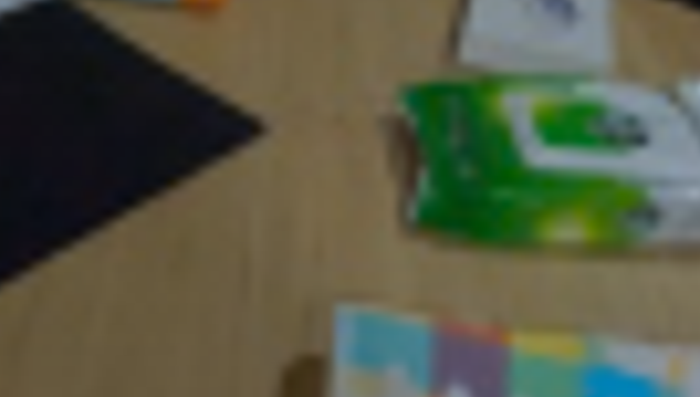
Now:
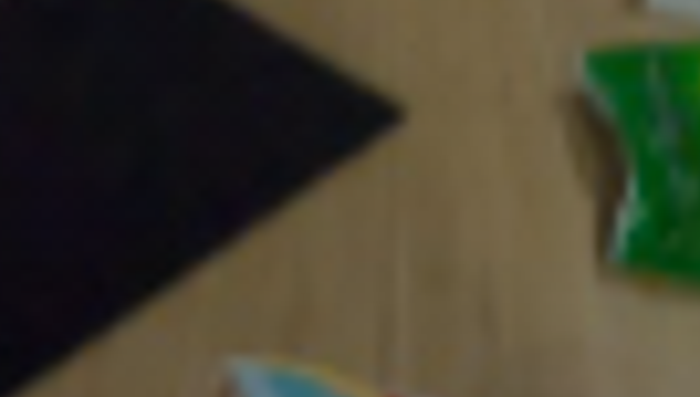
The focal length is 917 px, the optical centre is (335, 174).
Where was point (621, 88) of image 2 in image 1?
[425, 110]
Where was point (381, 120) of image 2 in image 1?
[247, 132]
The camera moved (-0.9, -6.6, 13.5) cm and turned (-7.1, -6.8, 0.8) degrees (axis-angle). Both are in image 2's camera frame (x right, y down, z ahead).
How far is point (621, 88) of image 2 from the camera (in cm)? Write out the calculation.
Match in image 1: (425, 110)
Lens distortion: too large to triangulate
Depth by eye: about 37.7 cm
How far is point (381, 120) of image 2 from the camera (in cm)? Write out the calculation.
Match in image 1: (247, 132)
Lens distortion: small
Without the rotation = (247, 132) rotated by (7.1, 6.8, -0.8) degrees = (354, 18)
Disparity in y = 18 - 120 = -102 px
Pixels from centre = 18 - 174 = -156 px
Depth = (focal length * move down - pixels from centre * move ahead) / disparity = (917 * (-6.6) - (-156) * 13.5) / (-102) = (-6052.2 - (-2106)) / (-102) = -3946.2 / (-102) = 38.7 cm
